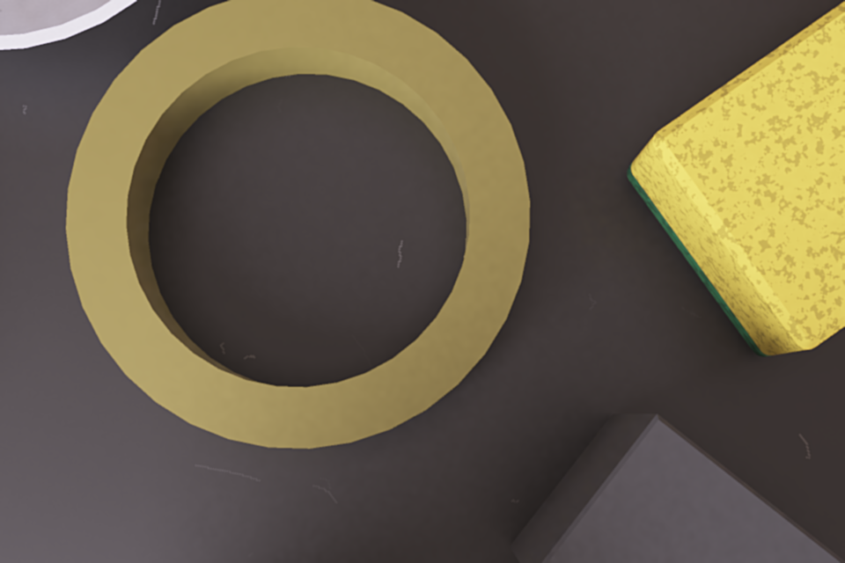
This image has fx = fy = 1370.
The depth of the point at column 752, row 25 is 33.1 centimetres.
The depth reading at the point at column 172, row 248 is 32.6 centimetres.
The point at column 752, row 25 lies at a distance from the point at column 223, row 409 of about 15.6 centimetres.
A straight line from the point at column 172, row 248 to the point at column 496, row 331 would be 8.2 centimetres long.
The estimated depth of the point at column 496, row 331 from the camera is 30.0 centimetres.
